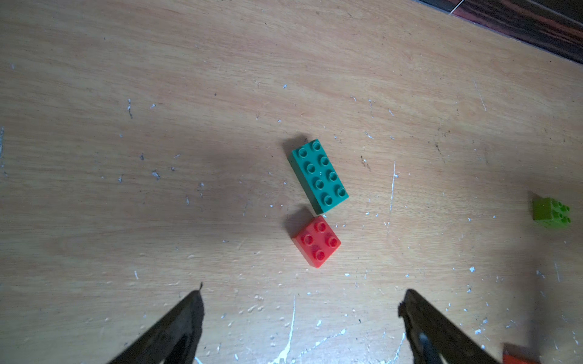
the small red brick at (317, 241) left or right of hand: right
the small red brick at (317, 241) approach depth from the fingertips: 8.1 cm
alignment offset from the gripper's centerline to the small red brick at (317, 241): 1.9 cm right and 4.0 cm down
